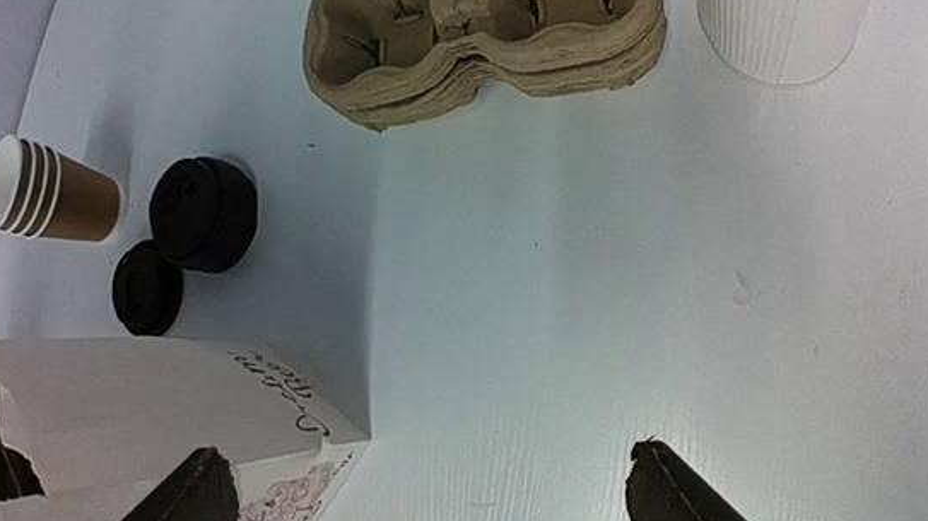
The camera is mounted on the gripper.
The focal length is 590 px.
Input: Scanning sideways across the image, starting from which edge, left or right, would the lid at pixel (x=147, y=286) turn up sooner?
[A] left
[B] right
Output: A
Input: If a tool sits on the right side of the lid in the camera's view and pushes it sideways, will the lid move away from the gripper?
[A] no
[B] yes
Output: B
